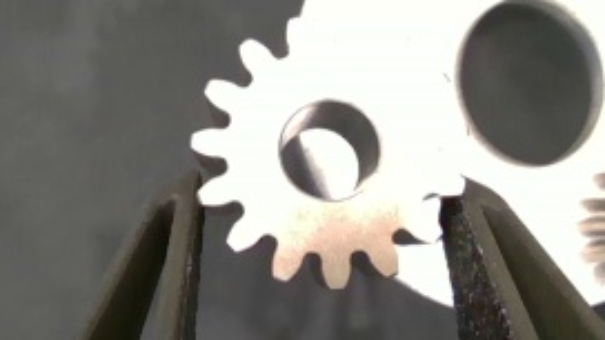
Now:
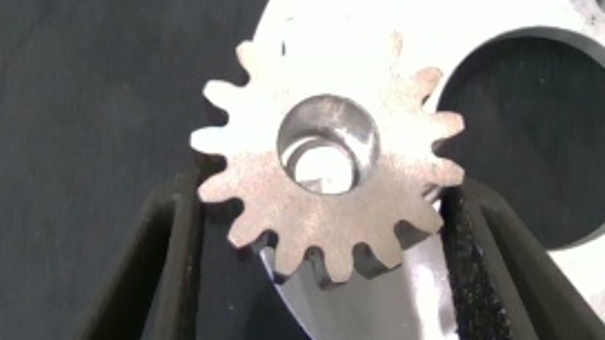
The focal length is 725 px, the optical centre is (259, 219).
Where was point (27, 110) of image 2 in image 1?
[128, 45]
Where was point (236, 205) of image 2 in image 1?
on the gripper
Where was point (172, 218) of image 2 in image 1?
on the gripper
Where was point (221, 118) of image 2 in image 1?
on the gripper
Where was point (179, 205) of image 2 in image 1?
on the gripper
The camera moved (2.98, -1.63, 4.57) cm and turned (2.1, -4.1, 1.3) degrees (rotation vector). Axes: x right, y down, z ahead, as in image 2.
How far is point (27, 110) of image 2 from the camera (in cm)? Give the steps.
Match in image 1: (128, 45)
Lens distortion: small
Without the rotation = (128, 45) rotated by (-2.1, 4.1, -1.3) degrees = (178, 77)
Disparity in x = 178 − 27 = 151 px
Pixels from centre = 178 − 259 = -81 px
Depth = (focal length × move right − pixels from centre × move ahead) / disparity = (725 × 2.98 − (-81) × 4.57) / 151 = (2160.5 − (-370.17)) / 151 = 2530.67 / 151 = 16.8 cm
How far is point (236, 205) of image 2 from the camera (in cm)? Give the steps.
Match in image 1: it moves with the camera, so can't triangulate
Depth by eye ≈ 11.1 cm
